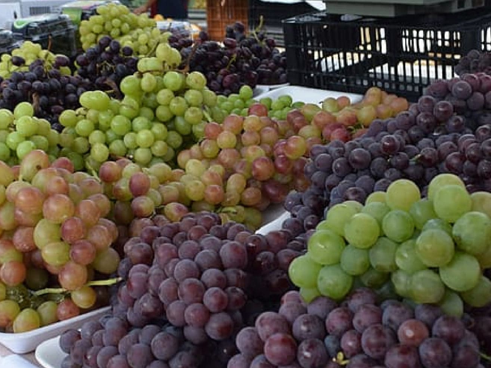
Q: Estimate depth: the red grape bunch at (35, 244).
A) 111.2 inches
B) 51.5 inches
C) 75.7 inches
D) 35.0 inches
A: D
